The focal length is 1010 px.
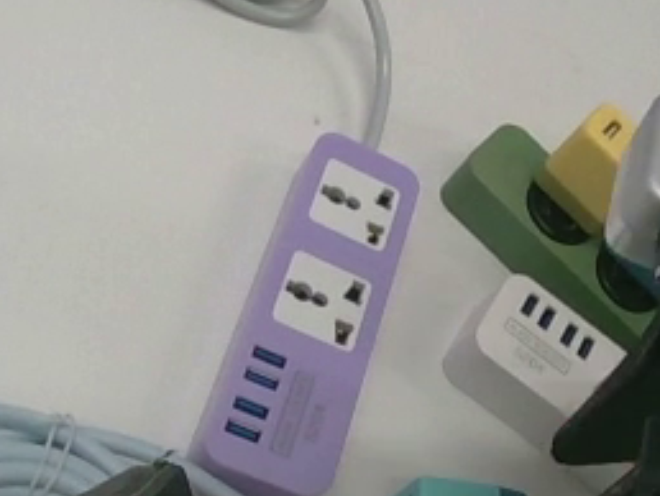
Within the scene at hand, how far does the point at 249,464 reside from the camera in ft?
1.141

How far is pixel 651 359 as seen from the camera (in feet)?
1.045

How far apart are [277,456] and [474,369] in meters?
0.102

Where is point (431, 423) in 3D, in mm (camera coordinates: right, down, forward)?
(43, 73, 414)

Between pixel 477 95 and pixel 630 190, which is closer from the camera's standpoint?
pixel 630 190

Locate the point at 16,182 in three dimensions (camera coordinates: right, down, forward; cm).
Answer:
(-11.8, -2.4, 40.6)

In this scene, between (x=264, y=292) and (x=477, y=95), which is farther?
(x=477, y=95)

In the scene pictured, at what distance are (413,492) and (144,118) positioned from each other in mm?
194

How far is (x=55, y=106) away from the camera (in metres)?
0.428

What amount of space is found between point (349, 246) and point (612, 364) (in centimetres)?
12.6

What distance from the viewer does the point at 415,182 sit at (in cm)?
43.5

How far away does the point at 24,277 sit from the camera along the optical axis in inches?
15.25

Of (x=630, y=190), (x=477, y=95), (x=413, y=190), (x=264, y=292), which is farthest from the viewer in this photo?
(x=477, y=95)

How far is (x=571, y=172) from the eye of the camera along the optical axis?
435mm

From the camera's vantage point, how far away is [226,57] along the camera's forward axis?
0.471 m

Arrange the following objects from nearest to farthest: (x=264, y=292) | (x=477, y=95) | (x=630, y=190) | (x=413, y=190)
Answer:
(x=630, y=190) → (x=264, y=292) → (x=413, y=190) → (x=477, y=95)

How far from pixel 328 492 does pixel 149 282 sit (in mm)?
107

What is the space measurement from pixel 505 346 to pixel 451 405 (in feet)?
0.118

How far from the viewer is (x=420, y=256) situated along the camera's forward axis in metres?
0.454

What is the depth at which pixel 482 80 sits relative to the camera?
52.4 centimetres

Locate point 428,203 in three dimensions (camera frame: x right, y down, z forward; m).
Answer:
(0.047, -0.020, 0.471)

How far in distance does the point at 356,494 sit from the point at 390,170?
0.138m
